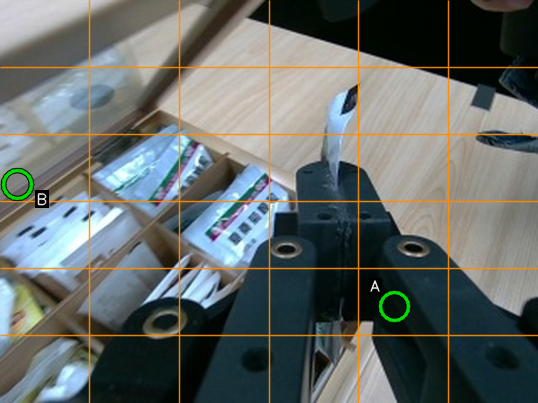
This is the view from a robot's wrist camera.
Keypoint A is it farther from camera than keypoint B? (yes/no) No.
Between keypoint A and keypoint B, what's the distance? 24.6 centimeters.
